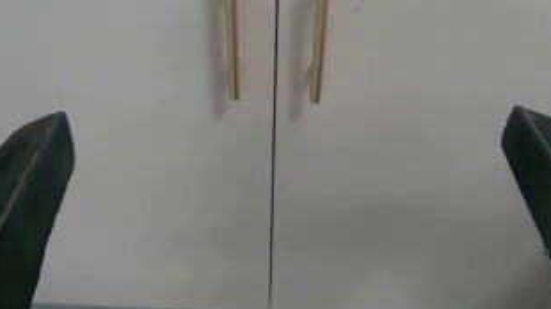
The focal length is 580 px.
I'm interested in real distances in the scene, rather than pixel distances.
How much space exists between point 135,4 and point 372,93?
0.261 m

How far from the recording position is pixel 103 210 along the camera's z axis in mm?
766

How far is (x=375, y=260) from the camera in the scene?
33.09 inches

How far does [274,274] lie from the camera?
87.0cm

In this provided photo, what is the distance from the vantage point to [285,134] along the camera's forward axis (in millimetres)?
669

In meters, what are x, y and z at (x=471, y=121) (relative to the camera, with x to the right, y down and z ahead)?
(0.217, -0.036, 0.649)

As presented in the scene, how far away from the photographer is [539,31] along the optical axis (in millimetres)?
564

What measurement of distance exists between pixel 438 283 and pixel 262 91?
44.3cm

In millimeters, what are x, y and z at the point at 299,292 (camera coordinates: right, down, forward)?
(36, 216, 905)

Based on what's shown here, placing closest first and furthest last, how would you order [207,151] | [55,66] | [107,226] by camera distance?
[55,66]
[207,151]
[107,226]

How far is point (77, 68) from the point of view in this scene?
601 mm

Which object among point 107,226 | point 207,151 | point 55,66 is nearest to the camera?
point 55,66

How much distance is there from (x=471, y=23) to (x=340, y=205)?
11.55 inches

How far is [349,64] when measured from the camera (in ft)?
1.959

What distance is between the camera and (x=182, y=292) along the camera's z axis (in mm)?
907

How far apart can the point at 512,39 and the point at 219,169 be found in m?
0.356

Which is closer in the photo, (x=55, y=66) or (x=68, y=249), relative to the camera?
(x=55, y=66)

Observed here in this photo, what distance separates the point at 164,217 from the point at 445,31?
1.417ft

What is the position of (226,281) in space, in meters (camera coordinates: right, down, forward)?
(-0.076, 0.196, 0.888)

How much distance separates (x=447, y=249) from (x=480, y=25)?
36.2 cm

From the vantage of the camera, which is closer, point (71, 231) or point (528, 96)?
point (528, 96)

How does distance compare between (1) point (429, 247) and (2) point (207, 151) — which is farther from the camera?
(1) point (429, 247)

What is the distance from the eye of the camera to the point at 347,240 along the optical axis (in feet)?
2.652
